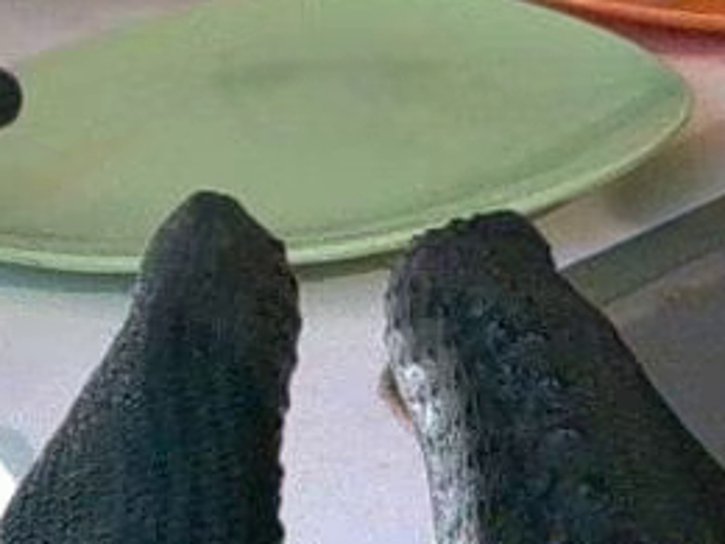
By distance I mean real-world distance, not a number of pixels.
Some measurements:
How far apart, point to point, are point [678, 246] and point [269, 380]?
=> Estimated: 0.190 m.
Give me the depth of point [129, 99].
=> Its depth is about 0.373 m.
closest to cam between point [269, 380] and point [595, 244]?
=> Point [269, 380] is the nearer one.
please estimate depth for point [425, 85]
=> Its depth is about 0.354 m.
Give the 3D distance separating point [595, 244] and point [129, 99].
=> Roughly 0.183 m.
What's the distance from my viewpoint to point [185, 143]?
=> 0.336 m.
